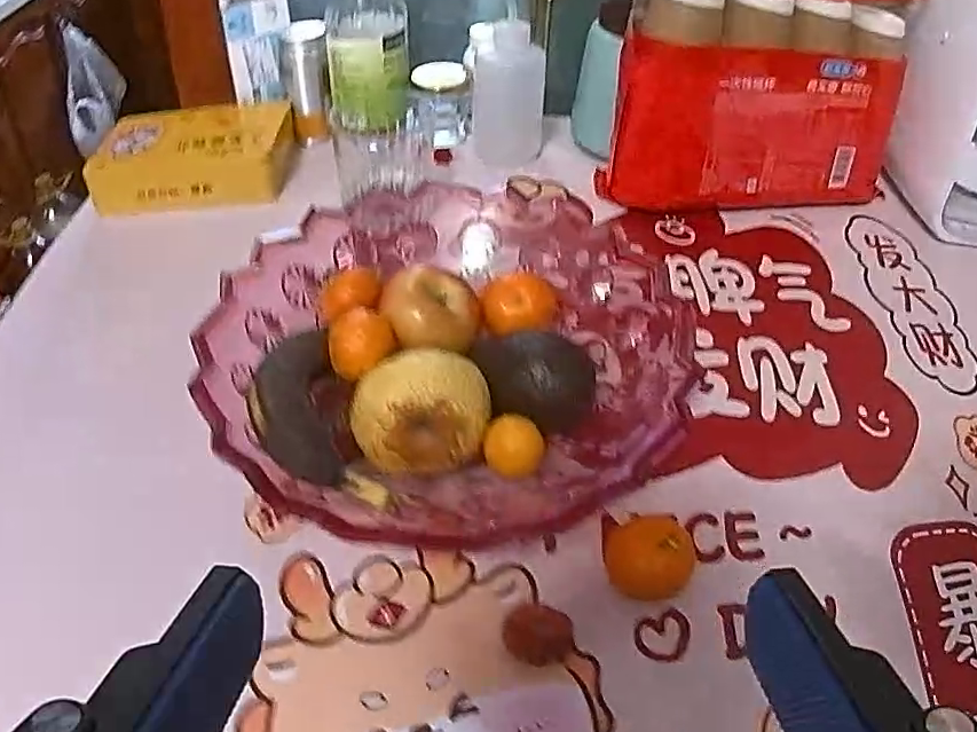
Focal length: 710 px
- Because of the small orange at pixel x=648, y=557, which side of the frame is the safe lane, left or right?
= left
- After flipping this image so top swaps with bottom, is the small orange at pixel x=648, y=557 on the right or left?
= right
